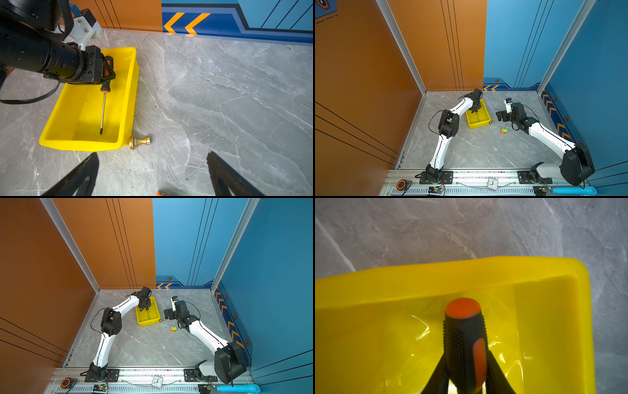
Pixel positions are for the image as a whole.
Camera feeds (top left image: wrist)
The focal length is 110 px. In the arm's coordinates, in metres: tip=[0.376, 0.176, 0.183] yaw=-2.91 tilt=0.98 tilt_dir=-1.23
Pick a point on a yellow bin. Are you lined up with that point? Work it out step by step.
Yellow bin: at (85, 144)
Going straight down, the gripper lands at: (164, 158)
Gap right in the picture ≈ -0.143 m
Gap up in the picture ≈ 0.022 m
Picture right, in the arm's axes = (cos(yaw), sin(yaw)) = (cos(-2.91), sin(-2.91)) = (-0.973, -0.230)
Picture up, in the arm's axes = (-sin(yaw), cos(yaw)) = (0.230, -0.973)
Move = gap right × picture right + gap up × picture up = -0.143 × (-0.973, -0.230) + 0.022 × (0.230, -0.973) = (0.144, 0.011) m
Target = tip + move = (0.376, 0.176) + (0.144, 0.011) = (0.520, 0.187) m
Length of the move = √(0.144² + 0.011²) = 0.144 m
Lined up (within 0.02 m)? 0.144 ≥ 0.02, so no
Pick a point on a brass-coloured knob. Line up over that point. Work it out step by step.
Brass-coloured knob: at (140, 142)
Going straight down, the gripper lands at: (164, 158)
Gap right in the picture ≈ -0.053 m
Gap up in the picture ≈ 0.031 m
Picture right, in the arm's axes = (cos(yaw), sin(yaw)) = (cos(-2.91), sin(-2.91)) = (-0.973, -0.230)
Picture up, in the arm's axes = (-sin(yaw), cos(yaw)) = (0.230, -0.973)
Move = gap right × picture right + gap up × picture up = -0.053 × (-0.973, -0.230) + 0.031 × (0.230, -0.973) = (0.059, -0.018) m
Target = tip + move = (0.376, 0.176) + (0.059, -0.018) = (0.435, 0.158) m
Length of the move = √(0.059² + (-0.018)²) = 0.062 m
Lined up to begin with (within 0.02 m)? 0.062 ≥ 0.02, so no
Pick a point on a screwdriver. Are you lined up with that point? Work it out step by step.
Screwdriver: at (103, 108)
Going straight down, the gripper lands at: (164, 158)
Gap right in the picture ≈ -0.152 m
Gap up in the picture ≈ 0.108 m
Picture right, in the arm's axes = (cos(yaw), sin(yaw)) = (cos(-2.91), sin(-2.91)) = (-0.973, -0.230)
Picture up, in the arm's axes = (-sin(yaw), cos(yaw)) = (0.230, -0.973)
Move = gap right × picture right + gap up × picture up = -0.152 × (-0.973, -0.230) + 0.108 × (0.230, -0.973) = (0.173, -0.070) m
Target = tip + move = (0.376, 0.176) + (0.173, -0.070) = (0.549, 0.106) m
Length of the move = √(0.173² + (-0.070)²) = 0.187 m
Lined up (within 0.02 m)? 0.187 ≥ 0.02, so no
